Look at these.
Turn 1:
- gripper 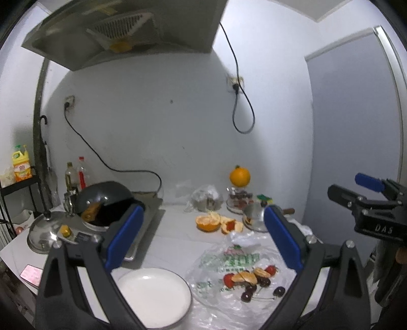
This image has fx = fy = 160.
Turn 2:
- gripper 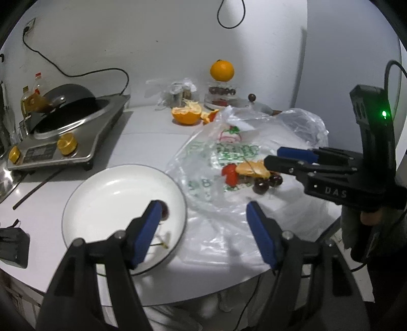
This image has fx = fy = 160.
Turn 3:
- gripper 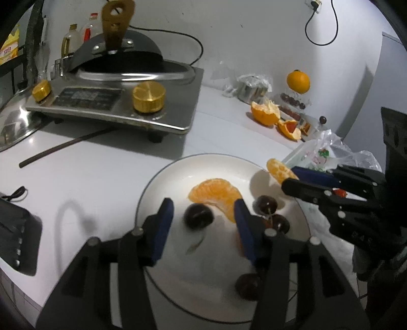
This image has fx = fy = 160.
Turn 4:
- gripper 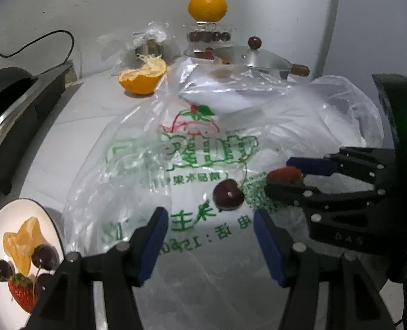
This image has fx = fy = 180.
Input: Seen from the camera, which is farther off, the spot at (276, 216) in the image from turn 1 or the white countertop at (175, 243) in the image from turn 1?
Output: The white countertop at (175, 243) in the image from turn 1 is the farther one.
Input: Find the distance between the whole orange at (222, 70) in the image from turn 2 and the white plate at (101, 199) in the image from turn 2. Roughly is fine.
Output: Around 557 millimetres.
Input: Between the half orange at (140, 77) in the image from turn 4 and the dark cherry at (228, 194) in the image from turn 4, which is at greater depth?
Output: The half orange lies farther out.
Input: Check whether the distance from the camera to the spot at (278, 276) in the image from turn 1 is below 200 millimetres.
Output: No
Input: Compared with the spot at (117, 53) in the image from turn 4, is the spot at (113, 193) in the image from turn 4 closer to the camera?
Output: Yes
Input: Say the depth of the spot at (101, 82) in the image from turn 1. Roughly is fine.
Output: The spot at (101, 82) in the image from turn 1 sits about 667 millimetres away.
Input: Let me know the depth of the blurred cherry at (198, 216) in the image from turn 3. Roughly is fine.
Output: I'd say 128 millimetres.
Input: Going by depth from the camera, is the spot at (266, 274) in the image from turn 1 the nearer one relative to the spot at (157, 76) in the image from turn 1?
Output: Yes
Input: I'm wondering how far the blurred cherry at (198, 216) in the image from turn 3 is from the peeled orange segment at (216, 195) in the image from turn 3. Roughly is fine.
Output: It comes to 37 millimetres.
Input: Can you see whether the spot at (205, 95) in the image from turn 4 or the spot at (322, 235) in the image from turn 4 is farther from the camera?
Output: That's the spot at (205, 95) in the image from turn 4.
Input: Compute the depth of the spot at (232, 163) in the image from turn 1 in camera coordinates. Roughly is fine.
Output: The spot at (232, 163) in the image from turn 1 sits about 811 millimetres away.
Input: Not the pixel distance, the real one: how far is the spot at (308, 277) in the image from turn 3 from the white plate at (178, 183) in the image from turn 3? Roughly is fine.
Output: Straight line: 145 millimetres.
